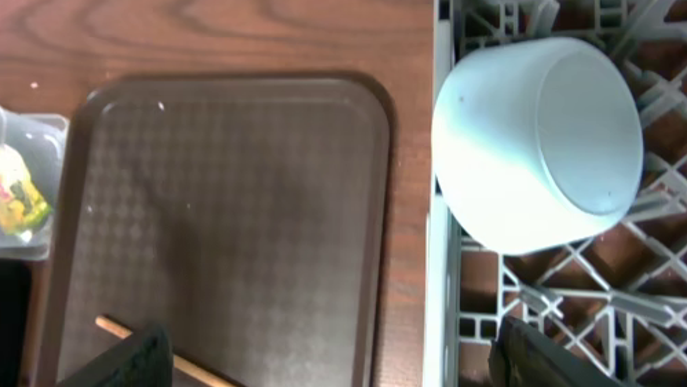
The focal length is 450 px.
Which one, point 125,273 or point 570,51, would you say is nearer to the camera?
point 570,51

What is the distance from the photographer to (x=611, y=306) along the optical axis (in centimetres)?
27.9

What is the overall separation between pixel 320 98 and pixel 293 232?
0.361 feet

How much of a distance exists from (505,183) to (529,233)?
3.1cm

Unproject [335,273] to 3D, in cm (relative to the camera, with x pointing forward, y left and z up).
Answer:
(34.2, 0.7, -6.1)

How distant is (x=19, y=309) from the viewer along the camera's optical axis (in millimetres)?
400

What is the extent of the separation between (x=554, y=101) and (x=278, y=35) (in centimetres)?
24.8

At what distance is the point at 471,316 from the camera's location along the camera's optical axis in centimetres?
30.2

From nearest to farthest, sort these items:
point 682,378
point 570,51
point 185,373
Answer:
1. point 570,51
2. point 682,378
3. point 185,373

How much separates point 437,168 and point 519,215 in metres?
0.046

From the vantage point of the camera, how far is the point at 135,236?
15.33 inches

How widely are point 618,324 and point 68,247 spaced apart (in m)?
0.445

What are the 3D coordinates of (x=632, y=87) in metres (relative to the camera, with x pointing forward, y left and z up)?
(0.300, -0.190, 0.070)

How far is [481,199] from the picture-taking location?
221 mm

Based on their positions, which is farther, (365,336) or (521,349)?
(365,336)

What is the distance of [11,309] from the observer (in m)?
0.393

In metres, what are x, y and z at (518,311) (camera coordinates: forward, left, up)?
(0.297, -0.115, -0.078)

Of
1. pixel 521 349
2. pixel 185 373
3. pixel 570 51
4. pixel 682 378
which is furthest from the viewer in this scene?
pixel 185 373

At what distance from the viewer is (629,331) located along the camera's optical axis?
27.6 cm

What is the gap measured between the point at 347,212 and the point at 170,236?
0.159 meters

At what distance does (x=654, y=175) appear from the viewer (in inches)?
11.17

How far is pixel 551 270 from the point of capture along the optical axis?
294mm

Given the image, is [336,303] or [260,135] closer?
[336,303]
